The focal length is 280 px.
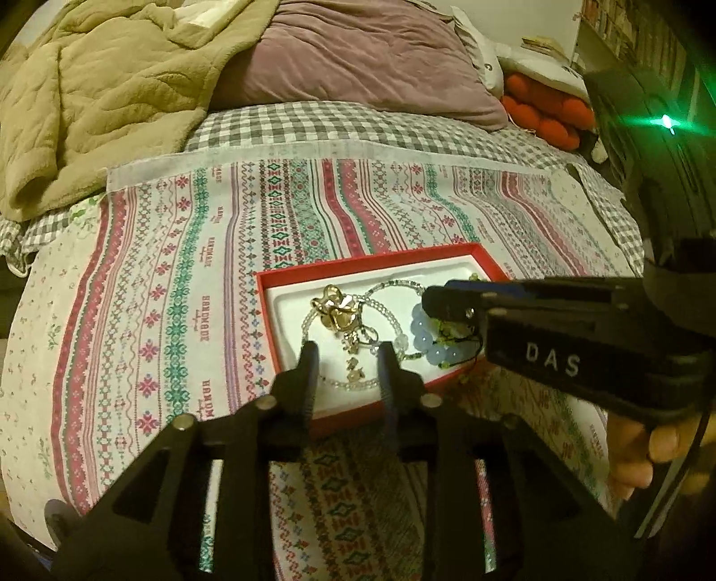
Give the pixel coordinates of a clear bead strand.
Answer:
(389, 286)

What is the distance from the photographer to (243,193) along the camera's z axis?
0.284m

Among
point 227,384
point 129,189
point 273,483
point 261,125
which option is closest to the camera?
point 273,483

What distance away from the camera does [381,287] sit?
180 millimetres

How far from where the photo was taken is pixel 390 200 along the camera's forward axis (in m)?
0.324

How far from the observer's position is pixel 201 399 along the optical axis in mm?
147

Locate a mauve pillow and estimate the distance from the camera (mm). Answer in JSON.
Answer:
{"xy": [358, 53], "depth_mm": 440}

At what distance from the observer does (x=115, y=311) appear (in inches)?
7.10

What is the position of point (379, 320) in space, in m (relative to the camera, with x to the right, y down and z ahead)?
(0.020, 0.023, 0.166)

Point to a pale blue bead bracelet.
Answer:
(425, 346)

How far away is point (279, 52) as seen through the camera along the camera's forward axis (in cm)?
39.6

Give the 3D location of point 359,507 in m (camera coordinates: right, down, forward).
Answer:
(0.007, 0.130, 0.120)

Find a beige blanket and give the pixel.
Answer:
(90, 90)

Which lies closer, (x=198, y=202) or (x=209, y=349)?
(x=209, y=349)

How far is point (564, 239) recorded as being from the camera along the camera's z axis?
321 mm

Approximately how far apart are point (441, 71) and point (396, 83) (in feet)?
0.524

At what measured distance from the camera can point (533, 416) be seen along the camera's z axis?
0.539 ft

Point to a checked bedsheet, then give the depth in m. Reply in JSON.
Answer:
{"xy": [358, 120], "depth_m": 0.373}

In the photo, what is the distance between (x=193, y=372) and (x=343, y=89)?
55.5 cm

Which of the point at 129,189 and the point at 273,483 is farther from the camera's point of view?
the point at 129,189

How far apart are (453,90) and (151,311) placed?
2.423ft

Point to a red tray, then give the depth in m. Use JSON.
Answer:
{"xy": [268, 286], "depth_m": 0.163}

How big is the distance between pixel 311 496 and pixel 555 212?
51.0 centimetres
